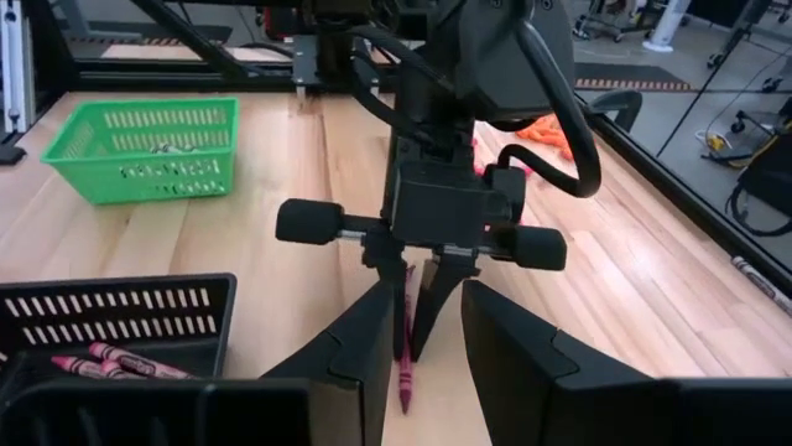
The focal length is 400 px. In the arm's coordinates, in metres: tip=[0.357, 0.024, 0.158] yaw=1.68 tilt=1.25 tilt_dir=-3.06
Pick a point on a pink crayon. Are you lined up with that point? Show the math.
Pink crayon: pixel (72, 364)
Spot straight below the gripper: below the image
Offset right in the image ≈ -0.199 m
Offset up in the image ≈ 0.064 m
Image right, in the arm's axes = (cos(yaw), sin(yaw)) = (cos(1.68), sin(1.68)) = (-0.109, 0.994)
Image up, in the arm's axes = (-sin(yaw), cos(yaw)) = (-0.994, -0.109)
Move = offset right * image right + offset up * image up = -0.199 * (-0.109, 0.994) + 0.064 * (-0.994, -0.109) = (-0.042, -0.205) m
Target = tip + move = (0.357, 0.024) + (-0.042, -0.205) = (0.315, -0.181) m
Distance to move = sqrt((-0.042)^2 + (-0.205)^2) = 0.209 m
Lined up (within 0.02 m)? 0.209 >= 0.02, so no
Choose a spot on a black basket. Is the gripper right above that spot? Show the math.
Black basket: pixel (161, 316)
Spot straight below the gripper: below the image
Offset right in the image ≈ -0.152 m
Offset up in the image ≈ 0.091 m
Image right, in the arm's axes = (cos(yaw), sin(yaw)) = (cos(1.68), sin(1.68)) = (-0.109, 0.994)
Image up, in the arm's axes = (-sin(yaw), cos(yaw)) = (-0.994, -0.109)
Move = offset right * image right + offset up * image up = -0.152 * (-0.109, 0.994) + 0.091 * (-0.994, -0.109) = (-0.074, -0.161) m
Target = tip + move = (0.357, 0.024) + (-0.074, -0.161) = (0.283, -0.137) m
Distance to move = sqrt((-0.074)^2 + (-0.161)^2) = 0.177 m
Lined up (within 0.02 m)? 0.177 >= 0.02, so no
